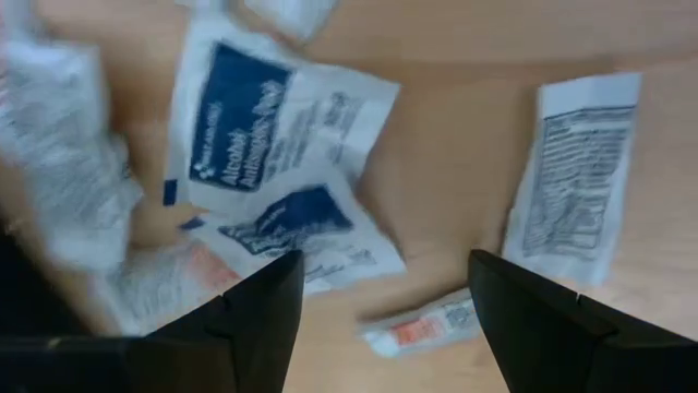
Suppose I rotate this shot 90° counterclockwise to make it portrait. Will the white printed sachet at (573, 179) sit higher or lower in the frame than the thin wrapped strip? Higher
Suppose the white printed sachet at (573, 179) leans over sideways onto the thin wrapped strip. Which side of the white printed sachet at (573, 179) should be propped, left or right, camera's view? Left
